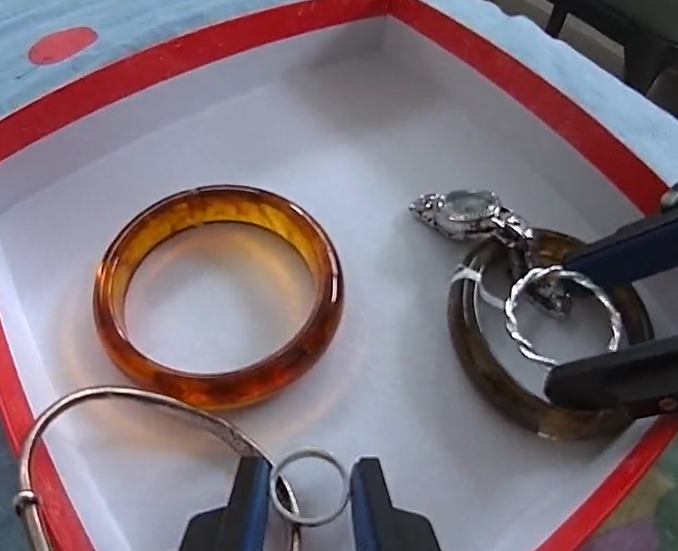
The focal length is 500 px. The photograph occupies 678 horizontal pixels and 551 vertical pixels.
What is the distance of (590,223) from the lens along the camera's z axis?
0.183 meters

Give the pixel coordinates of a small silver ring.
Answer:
[308,458]

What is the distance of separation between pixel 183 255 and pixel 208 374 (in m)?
0.048

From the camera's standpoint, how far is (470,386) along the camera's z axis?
13.9 cm

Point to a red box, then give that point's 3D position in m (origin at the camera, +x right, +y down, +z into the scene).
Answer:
(186, 52), at (-0.058, -0.089, 0.178)

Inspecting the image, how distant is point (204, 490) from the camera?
0.374ft

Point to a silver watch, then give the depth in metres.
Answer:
[464, 210], 0.168 metres

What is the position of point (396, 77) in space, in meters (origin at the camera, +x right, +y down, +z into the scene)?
(0.027, -0.094, 0.224)

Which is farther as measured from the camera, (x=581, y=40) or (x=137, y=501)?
(x=581, y=40)

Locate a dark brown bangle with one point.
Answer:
(489, 363)

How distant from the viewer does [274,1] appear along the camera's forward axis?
11.12 inches

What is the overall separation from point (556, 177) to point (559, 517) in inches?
5.22

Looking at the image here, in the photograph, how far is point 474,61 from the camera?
19.7 cm

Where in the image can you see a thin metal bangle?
(121, 400)

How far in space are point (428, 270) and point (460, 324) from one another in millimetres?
24

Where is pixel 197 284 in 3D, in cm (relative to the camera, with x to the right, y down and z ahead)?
(-4.4, 0.2, 15.1)

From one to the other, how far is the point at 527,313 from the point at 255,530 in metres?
0.110

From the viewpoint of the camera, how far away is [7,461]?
0.349 ft

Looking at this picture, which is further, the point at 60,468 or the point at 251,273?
the point at 251,273

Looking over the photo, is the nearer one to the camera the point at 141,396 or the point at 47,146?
the point at 141,396

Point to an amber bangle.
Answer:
(108, 298)

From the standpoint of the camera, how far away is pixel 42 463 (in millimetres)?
88

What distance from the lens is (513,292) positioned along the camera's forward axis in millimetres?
154
